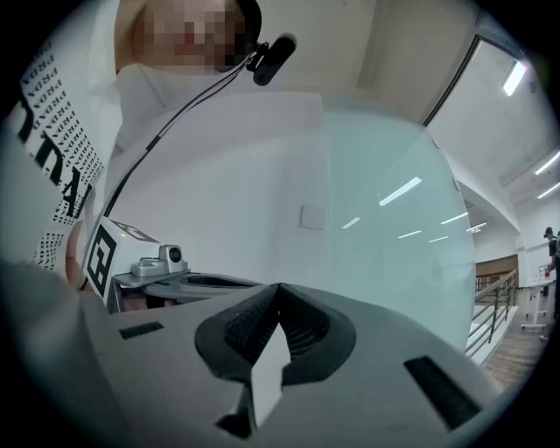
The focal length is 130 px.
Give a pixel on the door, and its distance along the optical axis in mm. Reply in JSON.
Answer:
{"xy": [394, 211], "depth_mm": 431}

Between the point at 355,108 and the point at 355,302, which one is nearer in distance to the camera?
the point at 355,302

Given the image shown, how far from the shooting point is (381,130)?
0.53 meters

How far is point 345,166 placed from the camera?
1.644ft

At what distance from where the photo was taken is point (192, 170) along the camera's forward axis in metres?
0.57

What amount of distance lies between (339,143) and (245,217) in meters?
0.53

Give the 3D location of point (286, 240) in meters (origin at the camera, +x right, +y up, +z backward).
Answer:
(0.021, -0.063, -0.454)

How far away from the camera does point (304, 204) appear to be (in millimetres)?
479

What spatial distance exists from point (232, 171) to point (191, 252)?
15.26 inches

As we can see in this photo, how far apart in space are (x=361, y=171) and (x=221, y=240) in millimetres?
635

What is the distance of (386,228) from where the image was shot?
0.42m

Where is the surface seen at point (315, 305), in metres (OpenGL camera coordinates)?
(0.020, -0.048, -0.067)

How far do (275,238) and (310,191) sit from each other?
8.73 inches

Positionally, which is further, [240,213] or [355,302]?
[240,213]

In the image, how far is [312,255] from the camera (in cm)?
43.2

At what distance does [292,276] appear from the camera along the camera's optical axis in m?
0.42

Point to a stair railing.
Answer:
[494,302]

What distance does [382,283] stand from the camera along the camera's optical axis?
0.38 m
